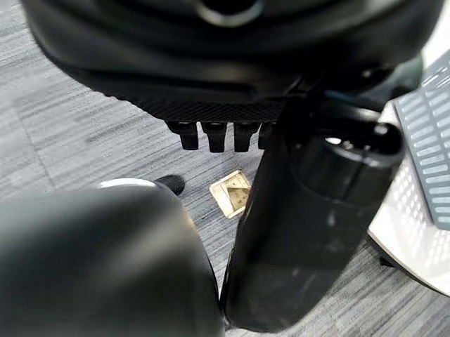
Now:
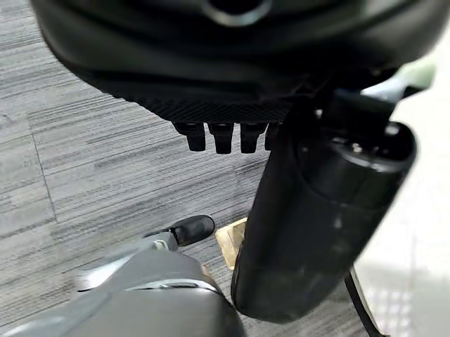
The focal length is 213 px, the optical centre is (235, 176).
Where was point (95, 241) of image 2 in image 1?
hidden
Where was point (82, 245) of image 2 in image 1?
hidden
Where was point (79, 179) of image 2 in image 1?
[73, 155]
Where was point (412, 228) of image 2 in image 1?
hidden
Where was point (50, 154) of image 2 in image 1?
[40, 136]
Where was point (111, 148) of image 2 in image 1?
[98, 123]
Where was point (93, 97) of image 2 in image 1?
hidden
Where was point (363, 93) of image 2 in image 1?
moved
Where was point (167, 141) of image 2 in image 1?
hidden
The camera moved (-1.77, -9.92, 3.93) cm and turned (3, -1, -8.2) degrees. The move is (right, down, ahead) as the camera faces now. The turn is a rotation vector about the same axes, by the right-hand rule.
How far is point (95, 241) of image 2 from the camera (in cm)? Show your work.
In image 1: hidden, so can't triangulate
Estimated depth ~ 54.7 cm
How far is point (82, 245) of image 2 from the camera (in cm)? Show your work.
In image 1: hidden, so can't triangulate
Estimated depth ~ 54.2 cm
